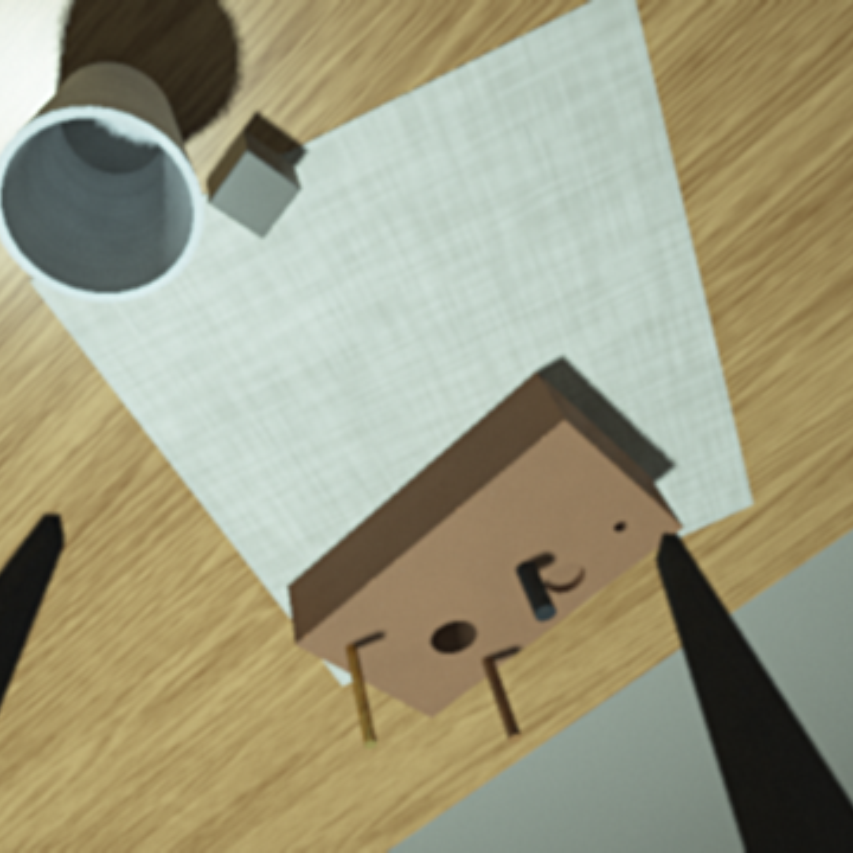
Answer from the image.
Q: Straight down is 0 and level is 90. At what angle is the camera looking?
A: About 38 degrees
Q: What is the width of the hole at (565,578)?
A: About 0.023 metres
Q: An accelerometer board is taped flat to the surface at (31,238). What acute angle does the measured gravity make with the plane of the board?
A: About 6 degrees
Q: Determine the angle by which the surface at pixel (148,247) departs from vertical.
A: About 6 degrees
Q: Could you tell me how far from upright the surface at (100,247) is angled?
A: About 6 degrees
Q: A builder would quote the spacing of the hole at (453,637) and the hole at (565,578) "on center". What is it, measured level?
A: About 0.070 metres
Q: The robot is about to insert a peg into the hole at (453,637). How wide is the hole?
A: About 0.027 metres
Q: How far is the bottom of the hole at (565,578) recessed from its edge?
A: About 0.006 metres
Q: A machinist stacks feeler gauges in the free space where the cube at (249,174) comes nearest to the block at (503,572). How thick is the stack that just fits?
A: About 0.162 metres
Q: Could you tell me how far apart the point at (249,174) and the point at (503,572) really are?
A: About 0.248 metres
